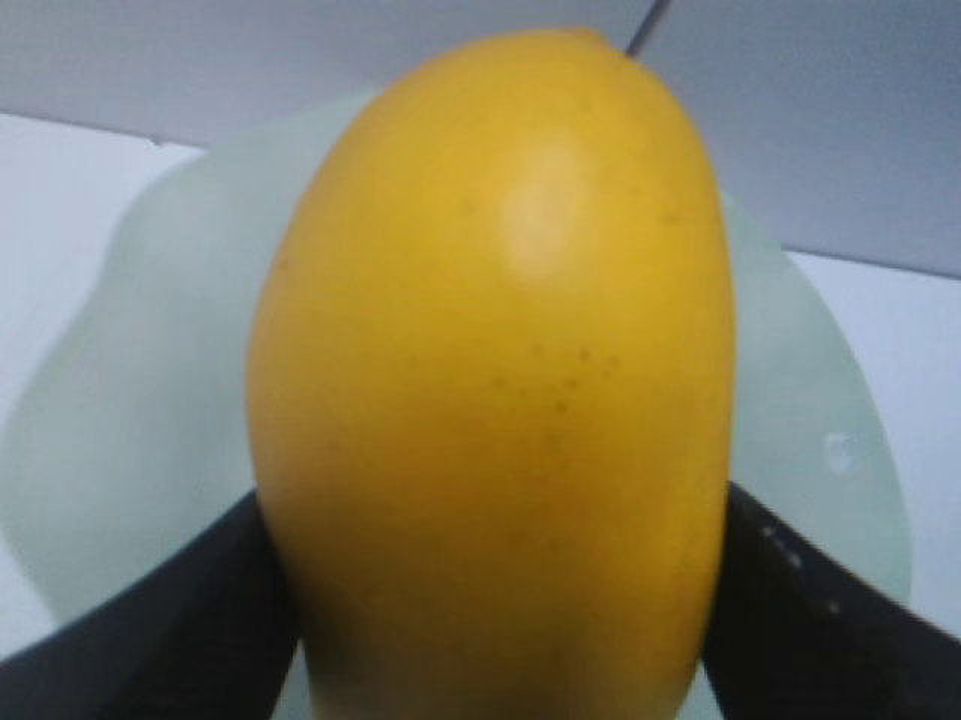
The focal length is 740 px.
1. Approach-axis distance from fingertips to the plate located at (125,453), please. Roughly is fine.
The plate lies ahead of the gripper tips, along the gripper axis, by 68 mm.
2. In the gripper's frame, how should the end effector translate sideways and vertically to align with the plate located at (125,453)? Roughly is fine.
To line the gripper up with the plate located at (125,453) in its own frame, it should move 95 mm left and 26 mm down.
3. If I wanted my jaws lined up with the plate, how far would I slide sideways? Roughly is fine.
The lateral shift required before the jaws line up with the plate is 95 mm left.
